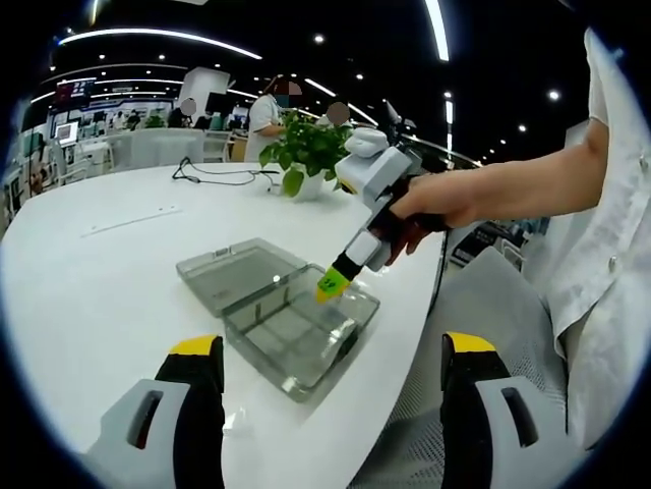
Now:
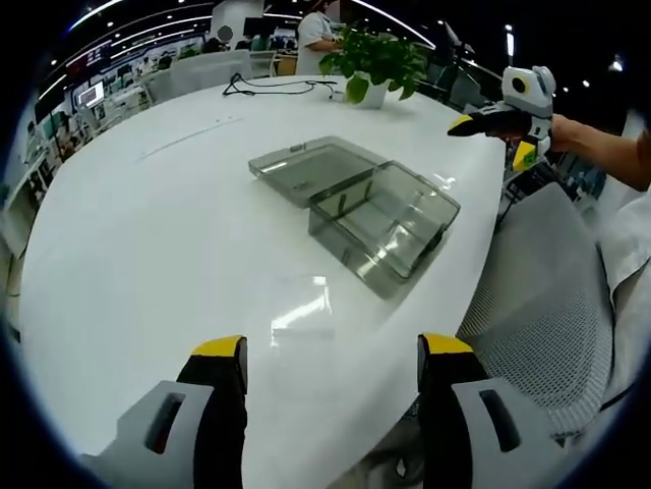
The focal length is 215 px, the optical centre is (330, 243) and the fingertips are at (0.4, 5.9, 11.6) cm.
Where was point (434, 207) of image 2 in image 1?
[353, 306]
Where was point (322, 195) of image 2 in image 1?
[236, 306]
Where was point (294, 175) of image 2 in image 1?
[216, 281]
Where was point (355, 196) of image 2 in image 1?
[272, 302]
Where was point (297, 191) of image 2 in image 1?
[216, 299]
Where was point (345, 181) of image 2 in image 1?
[259, 291]
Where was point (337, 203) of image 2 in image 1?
[253, 311]
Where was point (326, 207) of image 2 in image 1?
[237, 319]
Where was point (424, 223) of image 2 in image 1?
[342, 324]
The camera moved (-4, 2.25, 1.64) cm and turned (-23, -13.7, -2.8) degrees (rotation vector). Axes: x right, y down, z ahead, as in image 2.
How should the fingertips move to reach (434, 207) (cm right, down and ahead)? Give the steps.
In image 1: (353, 306)
Lens distortion: too large to triangulate
Estimated depth ≈ 26.1 cm
Right of the camera ≈ 14.0 cm
Down from the camera ≈ -4.9 cm
Offset = (right, down, depth) − fingertips = (14.0, -4.9, 26.1) − (0.4, 5.9, 11.6) = (13.6, -10.8, 14.5) cm
Between the fingers? no
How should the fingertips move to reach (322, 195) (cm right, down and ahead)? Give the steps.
In image 1: (236, 306)
Lens distortion: too large to triangulate
Estimated depth ≈ 21.3 cm
Right of the camera = (x − centre x) × depth / focal length = (322 − 330) × 21.3 / 215 = -0.8 cm
Down from the camera = (y − centre y) × depth / focal length = (195 − 243) × 21.3 / 215 = -4.8 cm
Offset = (right, down, depth) − fingertips = (-0.8, -4.8, 21.3) − (0.4, 5.9, 11.6) = (-1.2, -10.7, 9.7) cm
Between the fingers? no
